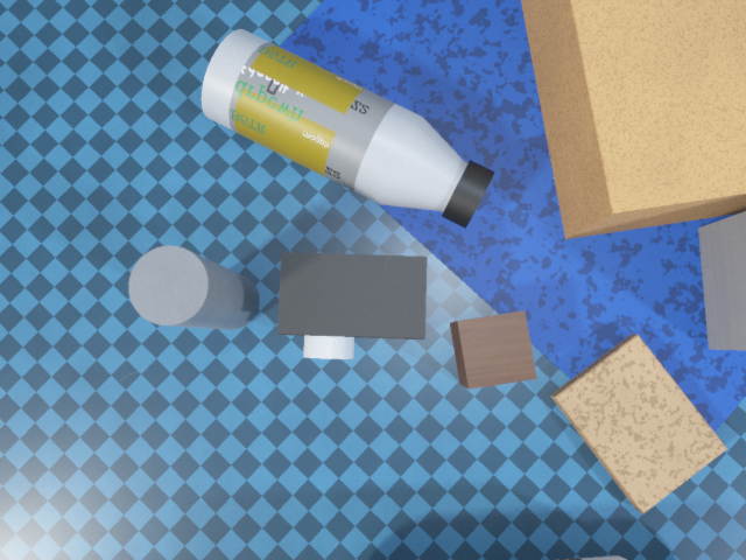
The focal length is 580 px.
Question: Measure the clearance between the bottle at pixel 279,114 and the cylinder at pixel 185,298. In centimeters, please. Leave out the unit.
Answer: 6

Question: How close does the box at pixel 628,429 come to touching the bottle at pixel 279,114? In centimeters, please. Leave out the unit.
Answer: 9

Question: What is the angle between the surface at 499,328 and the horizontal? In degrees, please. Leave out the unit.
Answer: 0

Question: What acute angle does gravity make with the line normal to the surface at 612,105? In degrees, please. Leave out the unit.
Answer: 0

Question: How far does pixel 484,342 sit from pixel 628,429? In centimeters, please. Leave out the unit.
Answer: 9

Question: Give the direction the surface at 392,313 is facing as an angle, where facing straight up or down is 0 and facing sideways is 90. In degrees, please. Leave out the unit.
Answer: 0

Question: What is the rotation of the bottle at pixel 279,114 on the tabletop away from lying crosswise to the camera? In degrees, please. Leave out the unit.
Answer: 27

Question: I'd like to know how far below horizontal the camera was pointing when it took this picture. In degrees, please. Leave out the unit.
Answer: 84

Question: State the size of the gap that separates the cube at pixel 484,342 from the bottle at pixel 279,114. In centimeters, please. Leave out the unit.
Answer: 4

